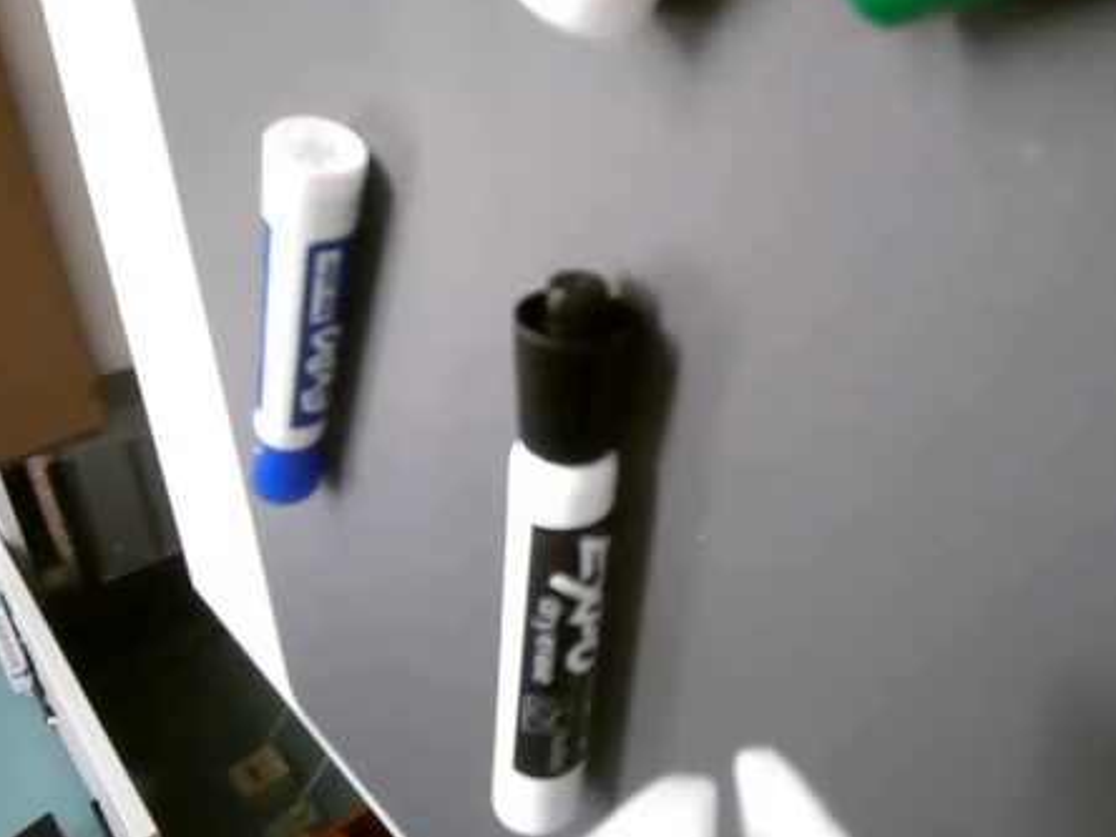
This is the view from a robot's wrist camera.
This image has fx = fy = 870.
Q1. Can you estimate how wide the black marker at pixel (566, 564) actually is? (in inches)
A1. That'd be about 0.7 in.

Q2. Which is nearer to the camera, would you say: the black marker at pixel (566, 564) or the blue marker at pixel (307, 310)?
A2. The black marker is the nearer one.

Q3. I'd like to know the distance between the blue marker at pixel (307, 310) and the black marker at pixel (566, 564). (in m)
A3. Around 0.094 m, point to point.

